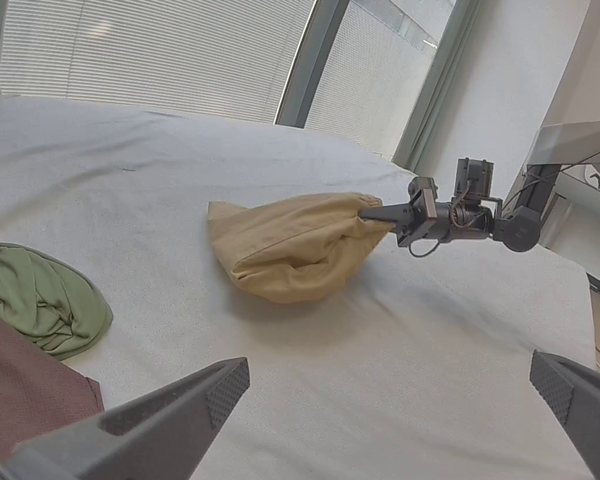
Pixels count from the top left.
Q1. Out of the point at [344, 445] and the point at [303, 108], which is closer in?
A1. the point at [344, 445]

Q2. Distance of the point at [450, 109] from the lens, in centimeters?
A2. 187.1 centimetres

Q3. Please give distance of the point at [372, 365] from the point at [450, 109]. Answer in centimeters.
A3. 213.4 centimetres

Q4. How far is the point at [586, 93] from where the picture was taken, in centimeters?
A4. 153.9 centimetres

Q5. What's the difference between how far the point at [159, 74] is and how far the point at [477, 384] is from the camera, in centimeters?
A5. 80.3 centimetres

Q6. I'm checking: the point at [372, 365] further than 21 centimetres from the camera? Yes or no?
A6. yes

